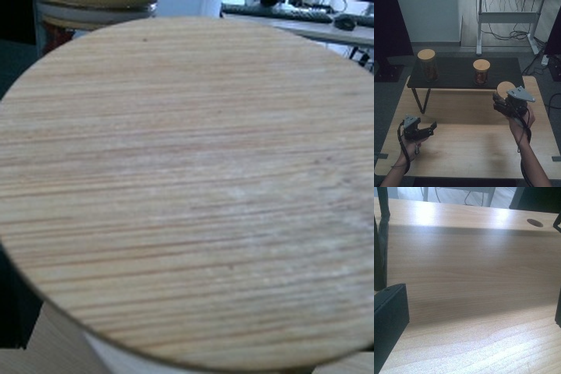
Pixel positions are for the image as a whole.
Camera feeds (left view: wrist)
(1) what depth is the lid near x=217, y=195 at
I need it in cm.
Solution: 6.3
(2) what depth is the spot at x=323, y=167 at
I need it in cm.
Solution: 7.0
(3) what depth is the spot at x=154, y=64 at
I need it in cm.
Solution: 8.1
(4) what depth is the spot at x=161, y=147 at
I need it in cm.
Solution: 6.7
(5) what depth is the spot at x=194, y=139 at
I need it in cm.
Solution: 7.0
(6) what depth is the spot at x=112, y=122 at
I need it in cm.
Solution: 6.9
